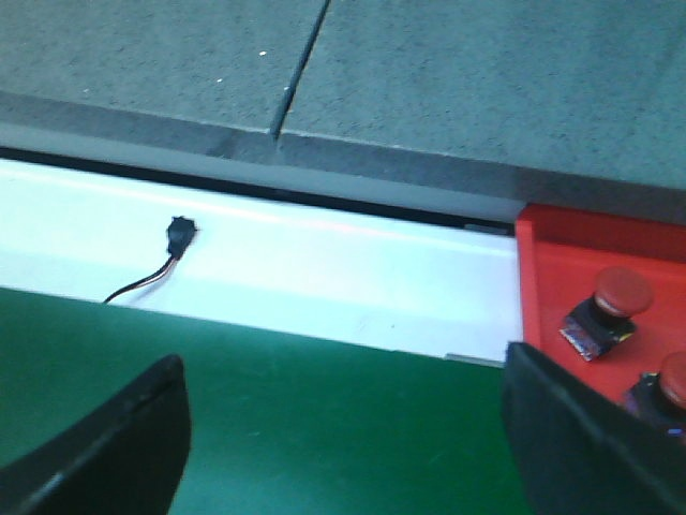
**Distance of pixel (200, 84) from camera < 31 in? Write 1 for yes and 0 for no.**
1

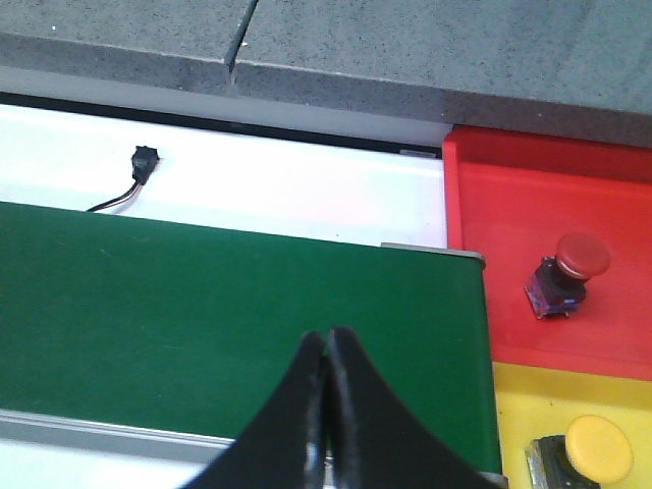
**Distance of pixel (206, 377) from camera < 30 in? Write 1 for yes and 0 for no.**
1

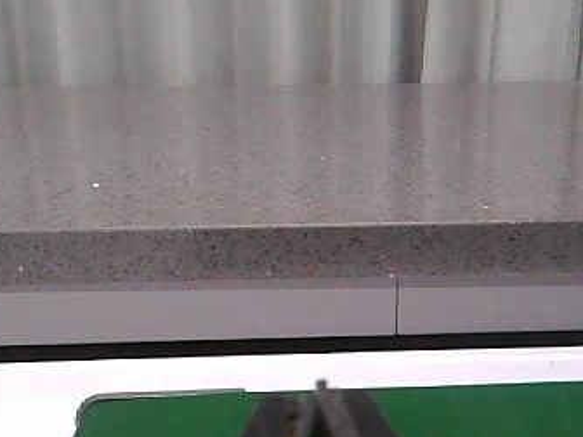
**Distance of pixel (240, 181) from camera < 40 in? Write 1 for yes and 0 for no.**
1

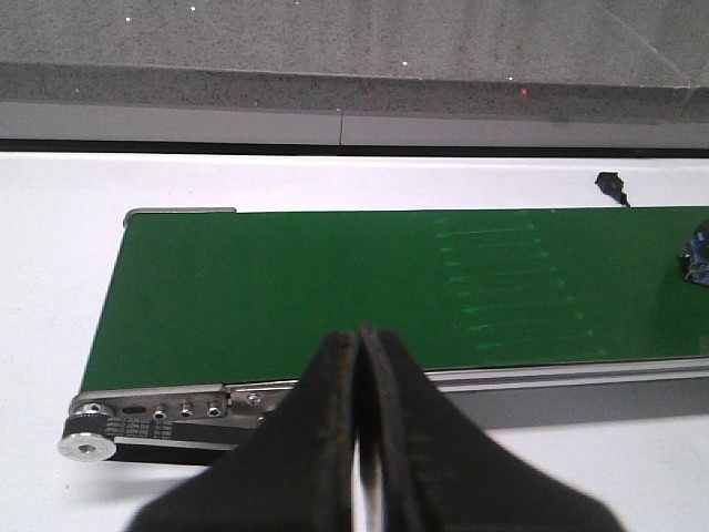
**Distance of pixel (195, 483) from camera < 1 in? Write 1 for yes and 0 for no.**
0

